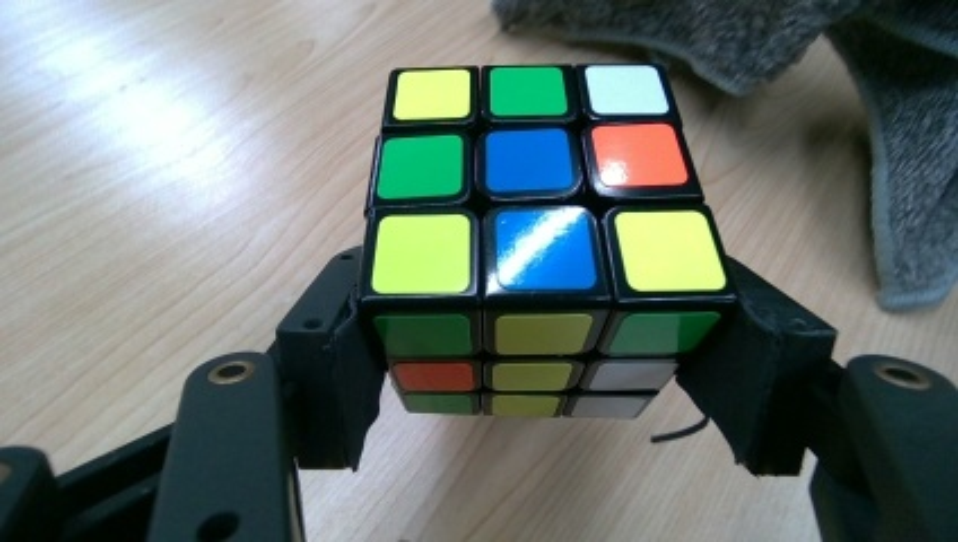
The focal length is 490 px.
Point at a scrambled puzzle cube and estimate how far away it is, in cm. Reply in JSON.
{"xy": [547, 287], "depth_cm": 6.6}
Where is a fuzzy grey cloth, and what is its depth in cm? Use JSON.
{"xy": [739, 39], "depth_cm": 20.3}
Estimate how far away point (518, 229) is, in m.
0.071
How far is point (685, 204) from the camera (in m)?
0.072
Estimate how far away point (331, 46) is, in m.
0.274
